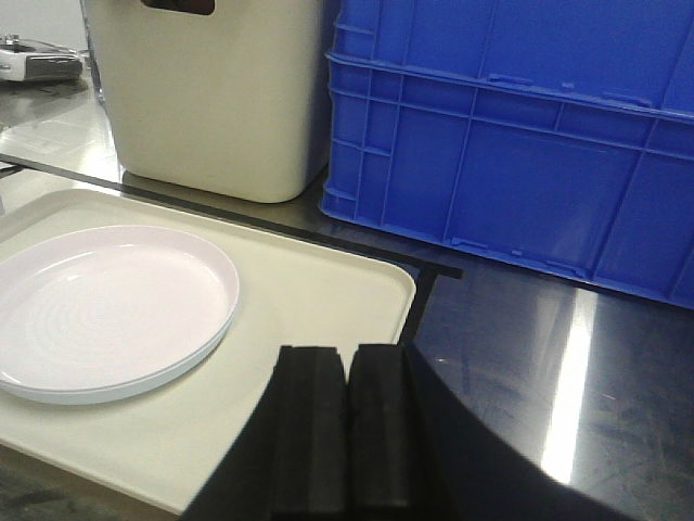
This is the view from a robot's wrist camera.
The depth of point (x=2, y=156) is 64 centimetres.
The distance of point (x=92, y=114) from point (x=288, y=181) is about 40 centimetres.
For point (x=288, y=181) versus point (x=509, y=153), the deeper object is point (x=288, y=181).
The segment joining point (x=121, y=254) and point (x=509, y=153) has a length of 34 centimetres.
Point (x=530, y=357) appears at a camera distance of 41 centimetres.
Relative to the camera, point (x=92, y=114) sits at a depth of 79 centimetres.
The distance between the camera and point (x=506, y=53) comes out to 43 centimetres.
